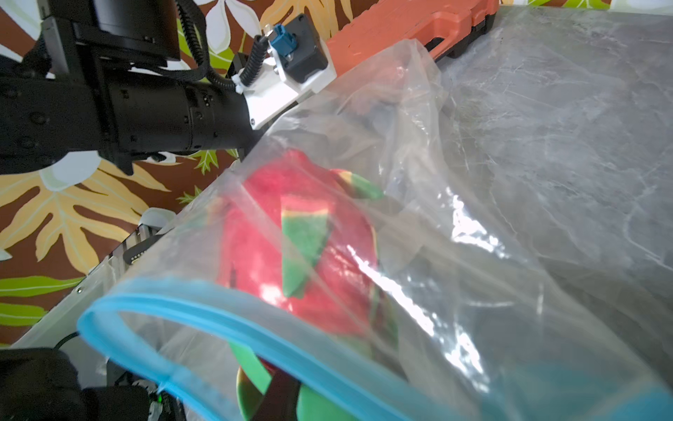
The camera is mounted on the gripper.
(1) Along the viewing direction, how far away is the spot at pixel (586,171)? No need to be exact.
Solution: around 234mm
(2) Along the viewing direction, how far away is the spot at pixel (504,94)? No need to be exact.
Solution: around 313mm
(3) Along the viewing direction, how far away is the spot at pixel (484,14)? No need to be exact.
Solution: around 348mm
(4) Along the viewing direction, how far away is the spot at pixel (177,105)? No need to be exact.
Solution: around 185mm
